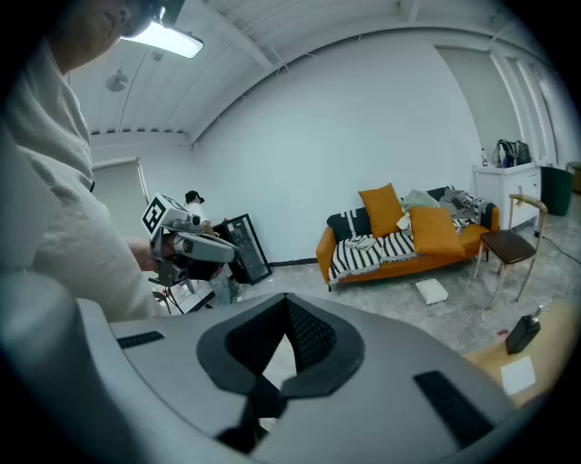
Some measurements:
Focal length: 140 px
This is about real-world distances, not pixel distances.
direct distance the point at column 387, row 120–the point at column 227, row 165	213cm
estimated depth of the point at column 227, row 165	185cm
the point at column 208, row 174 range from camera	204cm
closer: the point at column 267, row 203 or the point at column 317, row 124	The point at column 317, row 124
